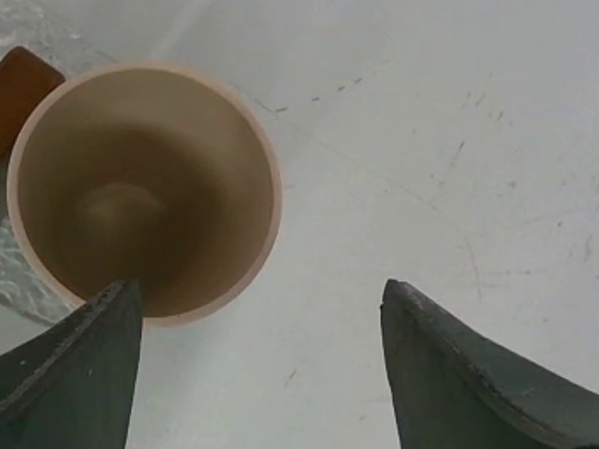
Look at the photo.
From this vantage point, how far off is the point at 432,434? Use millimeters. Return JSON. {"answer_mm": 106}
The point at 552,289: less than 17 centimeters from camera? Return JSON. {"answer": false}
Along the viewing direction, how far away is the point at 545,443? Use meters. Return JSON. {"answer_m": 0.065}
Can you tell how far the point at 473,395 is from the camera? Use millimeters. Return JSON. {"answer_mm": 85}
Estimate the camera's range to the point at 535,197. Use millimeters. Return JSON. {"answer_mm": 369}
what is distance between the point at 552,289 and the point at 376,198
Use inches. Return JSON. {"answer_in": 4.3}
